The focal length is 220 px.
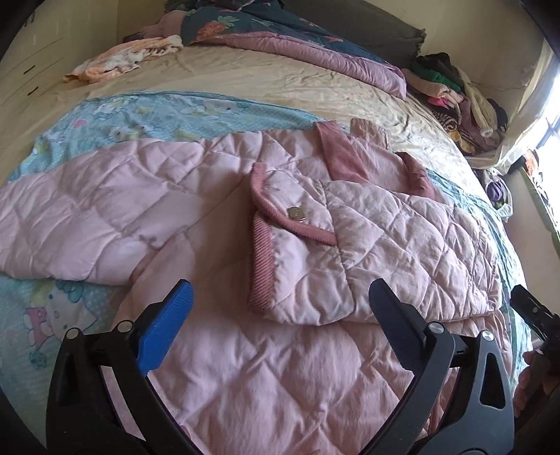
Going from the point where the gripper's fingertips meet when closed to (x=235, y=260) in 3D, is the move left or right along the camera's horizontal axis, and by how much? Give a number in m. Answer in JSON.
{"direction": "left", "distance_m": 0.034}

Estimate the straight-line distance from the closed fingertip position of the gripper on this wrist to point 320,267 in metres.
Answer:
0.042

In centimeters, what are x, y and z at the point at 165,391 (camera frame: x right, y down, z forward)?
(-7.6, 11.1, 9.4)

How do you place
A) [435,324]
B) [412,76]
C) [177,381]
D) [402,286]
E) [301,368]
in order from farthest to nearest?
[412,76] → [402,286] → [301,368] → [177,381] → [435,324]

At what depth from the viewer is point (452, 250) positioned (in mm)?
214

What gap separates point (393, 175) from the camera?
32.8cm

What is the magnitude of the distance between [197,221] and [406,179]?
338 millimetres

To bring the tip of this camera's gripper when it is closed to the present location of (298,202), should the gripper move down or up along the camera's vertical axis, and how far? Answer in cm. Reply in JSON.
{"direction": "up", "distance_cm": 5.3}

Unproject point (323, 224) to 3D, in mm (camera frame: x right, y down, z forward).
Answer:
(37, 1, 181)

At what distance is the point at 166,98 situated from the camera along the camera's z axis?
34.1cm

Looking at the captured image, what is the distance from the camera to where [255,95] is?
1.359ft

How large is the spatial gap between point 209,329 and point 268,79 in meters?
0.612

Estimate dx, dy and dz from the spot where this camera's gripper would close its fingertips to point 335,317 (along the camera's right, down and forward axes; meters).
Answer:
(0.038, 0.030, 0.005)

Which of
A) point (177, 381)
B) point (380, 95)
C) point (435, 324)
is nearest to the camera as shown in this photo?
point (435, 324)

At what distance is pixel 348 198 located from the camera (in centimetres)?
21.3

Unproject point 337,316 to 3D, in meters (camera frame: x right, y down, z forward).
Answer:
(0.040, 0.064, 0.135)

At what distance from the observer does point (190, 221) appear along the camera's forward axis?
0.170 metres

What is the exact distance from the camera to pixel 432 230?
8.34 inches

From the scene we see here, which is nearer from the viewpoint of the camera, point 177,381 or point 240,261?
point 177,381

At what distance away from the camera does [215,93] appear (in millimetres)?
372

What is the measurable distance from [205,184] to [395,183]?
11.56 inches

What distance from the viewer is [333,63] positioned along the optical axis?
2.576 ft

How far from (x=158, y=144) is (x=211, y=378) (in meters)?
0.234

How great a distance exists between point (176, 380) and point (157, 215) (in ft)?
0.428

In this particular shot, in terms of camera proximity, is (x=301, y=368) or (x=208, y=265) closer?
(x=301, y=368)

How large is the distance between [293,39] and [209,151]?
3.022ft

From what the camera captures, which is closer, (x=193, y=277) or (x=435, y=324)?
(x=435, y=324)
